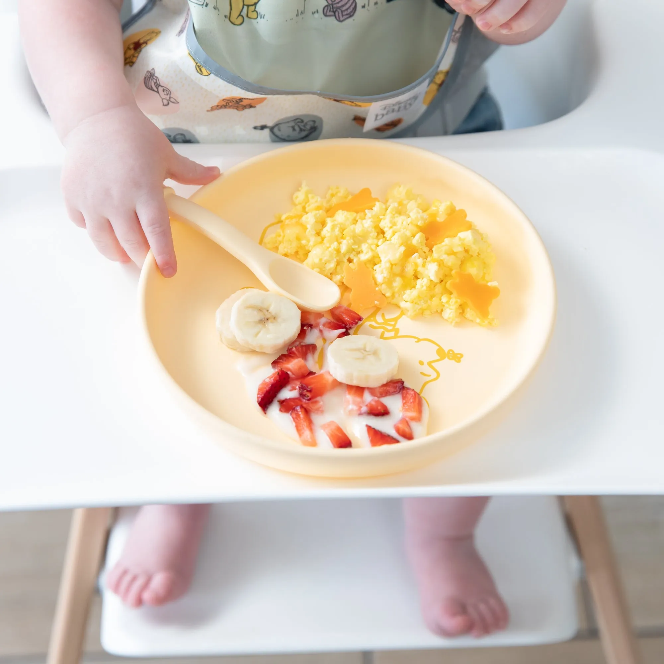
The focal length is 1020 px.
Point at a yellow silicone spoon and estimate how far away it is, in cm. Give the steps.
Location: (258, 257)
Opposite edges: (164, 196), (334, 306)
Apparent size = √((334 − 164)² + (306 − 196)²) = 202 px
Actual size ≈ 9.3 cm
Depth = focal length × actual size ÷ apparent size = 1020 × 9.3 ÷ 202 = 47.0 cm
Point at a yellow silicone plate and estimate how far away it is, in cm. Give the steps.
Location: (422, 342)
Opposite edges: (143, 305), (551, 312)
Apparent size = √((551 − 143)² + (312 − 305)²) = 408 px
Actual size ≈ 18.3 cm
Depth = focal length × actual size ÷ apparent size = 1020 × 18.3 ÷ 408 = 45.8 cm
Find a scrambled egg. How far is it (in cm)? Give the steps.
Location: (387, 247)
Opposite edges: (277, 215), (494, 283)
Apparent size = √((494 − 277)² + (283 − 215)²) = 227 px
Actual size ≈ 10.6 cm
Depth = focal length × actual size ÷ apparent size = 1020 × 10.6 ÷ 227 = 47.6 cm
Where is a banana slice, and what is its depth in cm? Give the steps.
Location: (362, 360)
Opposite edges: (327, 356), (398, 364)
Apparent size = √((398 − 327)² + (364 − 356)²) = 71 px
Actual size ≈ 3.0 cm
Depth = focal length × actual size ÷ apparent size = 1020 × 3.0 ÷ 71 = 43.1 cm
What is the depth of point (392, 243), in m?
0.469
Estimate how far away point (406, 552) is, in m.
0.581
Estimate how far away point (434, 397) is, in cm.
43.7
